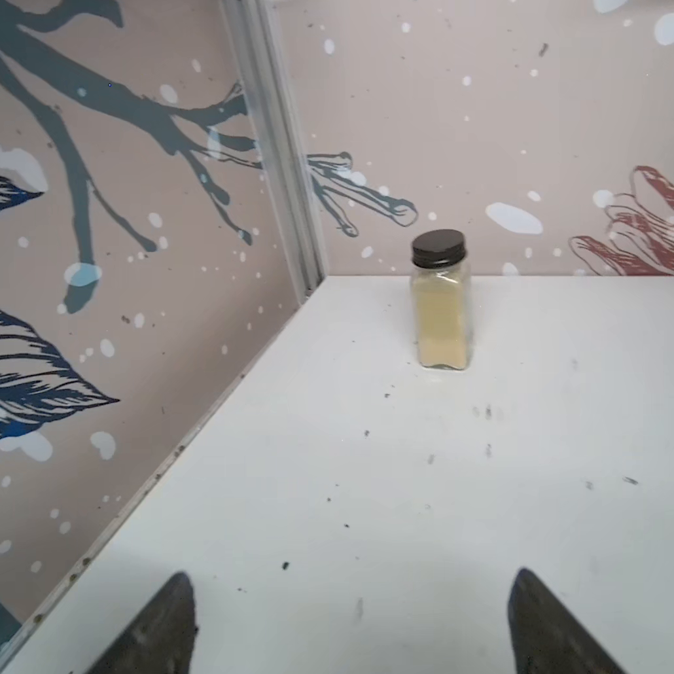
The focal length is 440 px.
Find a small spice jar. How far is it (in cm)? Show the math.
Pixel: (439, 249)
Edge pixels: (440, 230), (442, 368)
Span in pixels = √((442 − 440)² + (368 − 230)²) = 138 px
Actual span ≈ 11.0 cm
Distance = focal length × actual span ÷ span in pixels = 440 × 11.0 ÷ 138 = 35.1 cm
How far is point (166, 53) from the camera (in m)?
0.41
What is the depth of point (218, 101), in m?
0.48
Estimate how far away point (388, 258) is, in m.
0.59
